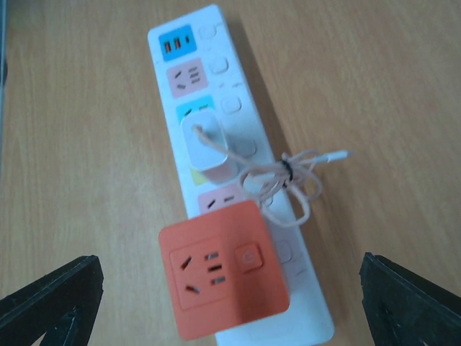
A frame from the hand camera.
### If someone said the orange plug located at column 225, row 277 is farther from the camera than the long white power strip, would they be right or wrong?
wrong

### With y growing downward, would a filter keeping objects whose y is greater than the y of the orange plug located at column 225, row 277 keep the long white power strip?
no

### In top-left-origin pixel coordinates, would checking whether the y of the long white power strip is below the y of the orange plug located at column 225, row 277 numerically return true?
yes

